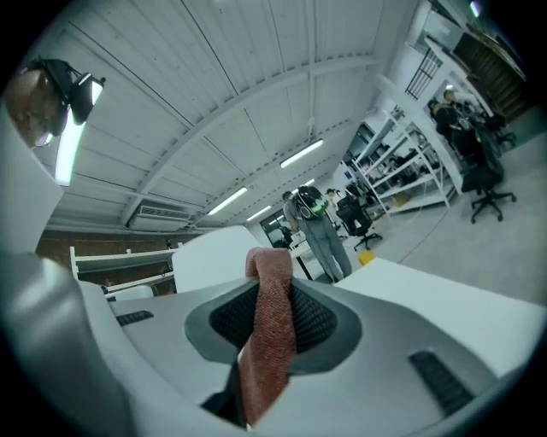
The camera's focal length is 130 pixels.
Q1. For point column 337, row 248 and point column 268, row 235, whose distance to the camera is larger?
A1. point column 268, row 235

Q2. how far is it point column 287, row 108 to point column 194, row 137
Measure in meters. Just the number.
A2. 1.64

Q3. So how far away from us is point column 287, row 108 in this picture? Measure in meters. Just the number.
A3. 1.91

